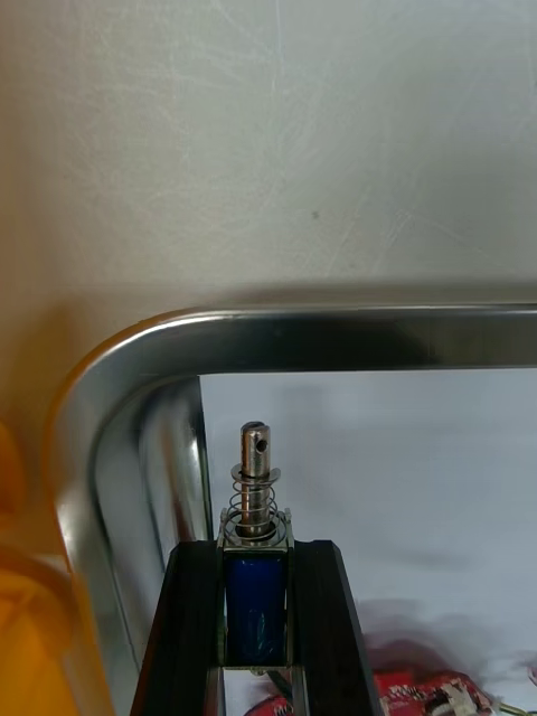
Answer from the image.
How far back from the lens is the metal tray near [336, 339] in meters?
0.080 metres
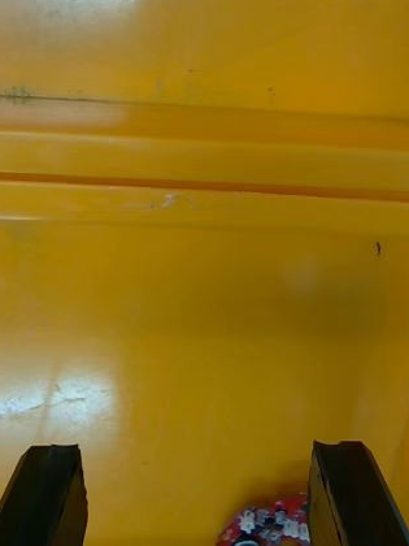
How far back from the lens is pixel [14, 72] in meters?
0.218 metres
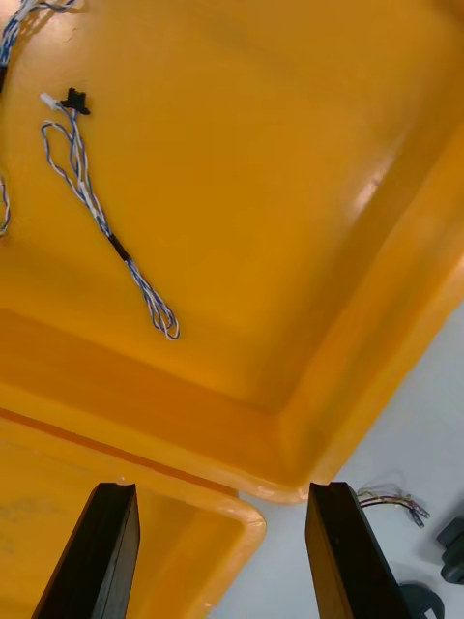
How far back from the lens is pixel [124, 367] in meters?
0.259 metres
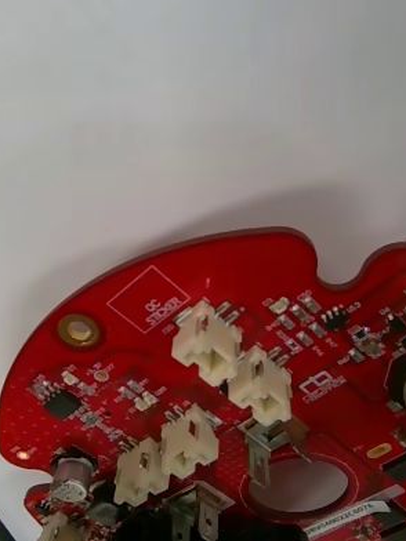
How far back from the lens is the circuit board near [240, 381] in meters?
0.079 metres
